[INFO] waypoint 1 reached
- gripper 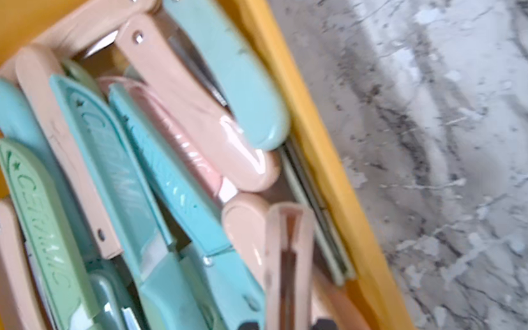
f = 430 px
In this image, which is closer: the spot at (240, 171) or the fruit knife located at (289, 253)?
That would be the fruit knife located at (289, 253).

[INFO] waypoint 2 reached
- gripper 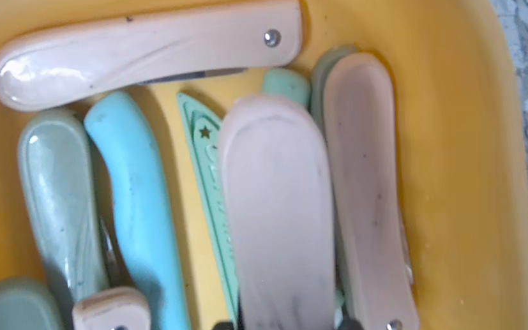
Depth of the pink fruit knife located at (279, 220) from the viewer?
Estimated at 0.086 metres.

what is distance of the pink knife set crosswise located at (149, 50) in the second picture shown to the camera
Close to 0.135 metres.

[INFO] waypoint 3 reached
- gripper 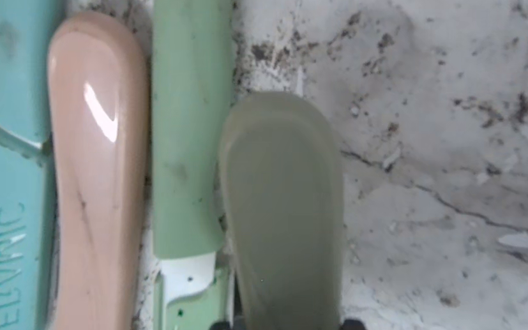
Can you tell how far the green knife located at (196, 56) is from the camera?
About 0.094 metres.

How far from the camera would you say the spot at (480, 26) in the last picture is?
0.093 metres, roughly.

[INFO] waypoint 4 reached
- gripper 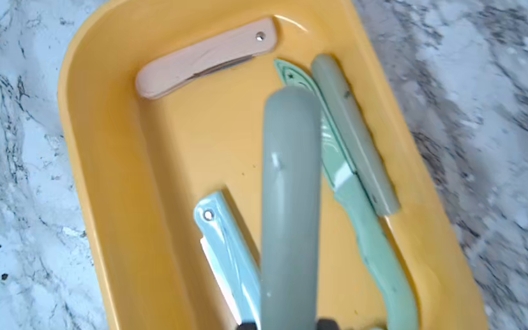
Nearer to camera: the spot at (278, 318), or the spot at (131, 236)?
The spot at (278, 318) is closest.

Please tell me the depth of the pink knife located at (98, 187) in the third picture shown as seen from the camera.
About 0.108 metres from the camera.

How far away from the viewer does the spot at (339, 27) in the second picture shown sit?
0.146 metres or so.

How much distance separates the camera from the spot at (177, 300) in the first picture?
Close to 0.190 metres.

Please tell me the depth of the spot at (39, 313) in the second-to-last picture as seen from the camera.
0.134 metres.

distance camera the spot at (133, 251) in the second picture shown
Looks like 0.150 metres.

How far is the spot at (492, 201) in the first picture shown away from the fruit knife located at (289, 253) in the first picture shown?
0.162 metres

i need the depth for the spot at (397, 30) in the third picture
Maybe 0.096 metres.

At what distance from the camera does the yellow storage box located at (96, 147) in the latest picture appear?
That's 0.238 metres.

